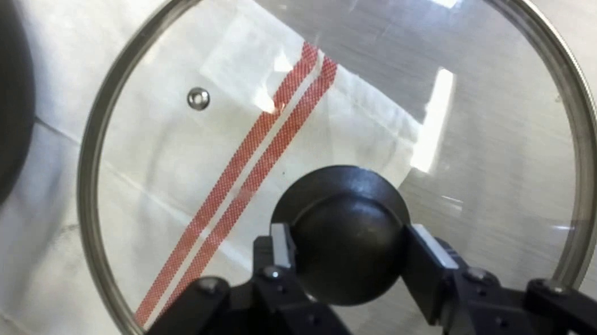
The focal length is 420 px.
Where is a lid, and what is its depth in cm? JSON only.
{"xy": [264, 89], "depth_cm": 25.1}
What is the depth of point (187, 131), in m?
0.26
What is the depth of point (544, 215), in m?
0.25
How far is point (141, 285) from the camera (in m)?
0.29
